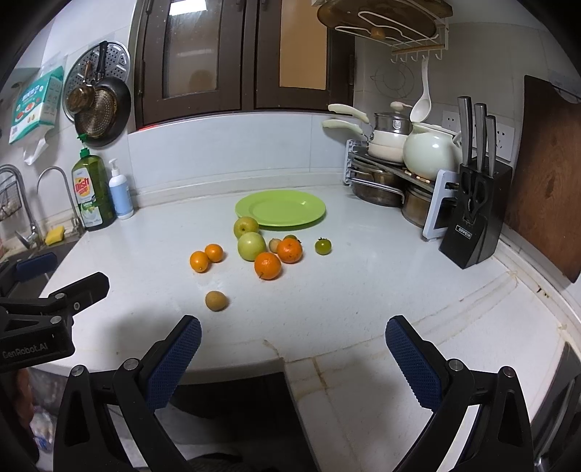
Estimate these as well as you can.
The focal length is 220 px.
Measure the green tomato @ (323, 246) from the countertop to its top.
approximately 2.3 centimetres
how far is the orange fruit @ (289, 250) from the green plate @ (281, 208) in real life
approximately 23.2 centimetres
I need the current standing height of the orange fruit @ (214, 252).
approximately 2.7 centimetres
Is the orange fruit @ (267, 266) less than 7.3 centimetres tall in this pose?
yep
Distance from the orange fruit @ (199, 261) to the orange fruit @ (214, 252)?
approximately 3.3 centimetres
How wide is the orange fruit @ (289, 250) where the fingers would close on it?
approximately 4.1 centimetres
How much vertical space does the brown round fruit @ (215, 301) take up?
approximately 2.3 centimetres
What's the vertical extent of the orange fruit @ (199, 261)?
approximately 2.9 centimetres
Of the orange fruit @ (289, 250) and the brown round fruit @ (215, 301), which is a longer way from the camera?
the orange fruit
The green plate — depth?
approximately 56.8 centimetres
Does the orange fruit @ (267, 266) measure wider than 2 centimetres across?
yep
